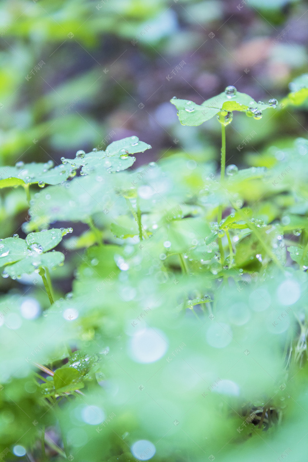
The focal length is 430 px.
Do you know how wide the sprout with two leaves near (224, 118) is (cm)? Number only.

2.8

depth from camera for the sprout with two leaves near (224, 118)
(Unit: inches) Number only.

5.2

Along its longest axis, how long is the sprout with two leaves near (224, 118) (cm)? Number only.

5.1

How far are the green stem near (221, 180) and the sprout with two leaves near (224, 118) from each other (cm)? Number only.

1.9

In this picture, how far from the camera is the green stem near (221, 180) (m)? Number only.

0.129

